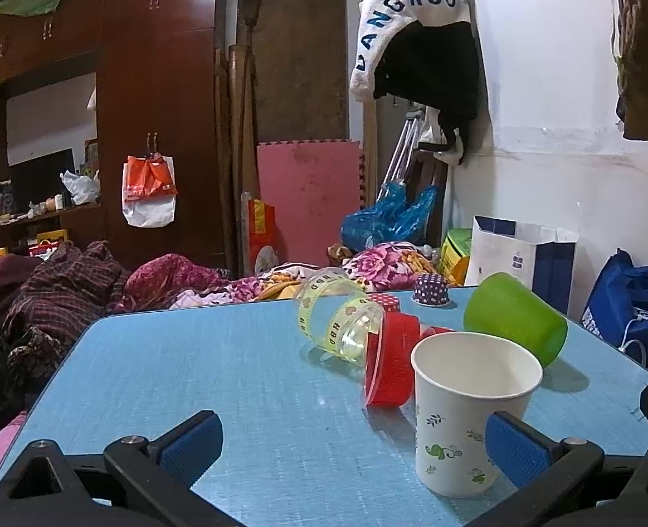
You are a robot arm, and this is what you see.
**Question:** What's the camera depth reading for the white paper cup at 470,415 (mm)? Number only.
**Answer:** 178

**Question:** Range to the blue table at 219,371 (mm)? Number only.
**Answer:** 352

**Question:** From where this photo was taken, how far away is the spot at pixel 581,419 (mm)? Number only.
**Answer:** 265

**Question:** As seen in the photo, which lies farther from the camera: the spot at pixel 617,303 or the spot at pixel 149,67?
**Answer:** spot at pixel 149,67

**Question:** Could you estimate how far the spot at pixel 208,36 is from the camera (mm)? Number only.
**Answer:** 2208

**Question:** Can you measure the spot at pixel 627,230 to the white paper cup at 470,415 (mm)? Number only.
**Answer:** 845

**Question:** Estimate, in the real 3D scene, the distance from the spot at pixel 149,67 to the blue table at 219,371. [mm] Number only.
**Answer:** 2489

